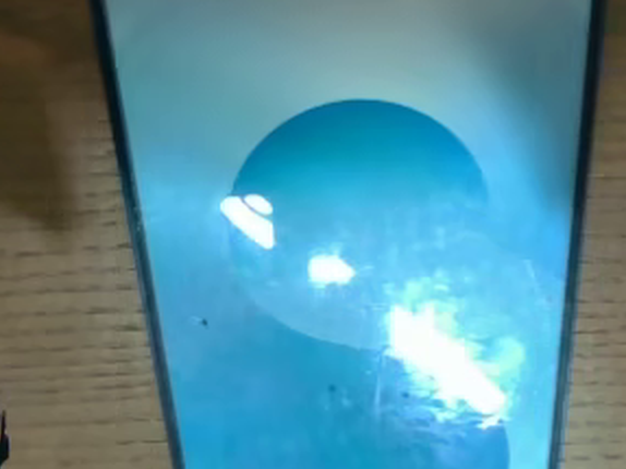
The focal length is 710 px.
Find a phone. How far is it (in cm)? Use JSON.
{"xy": [352, 49], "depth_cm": 10.6}
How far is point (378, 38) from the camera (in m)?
0.106
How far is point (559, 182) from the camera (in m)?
0.116
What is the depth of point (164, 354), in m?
0.126
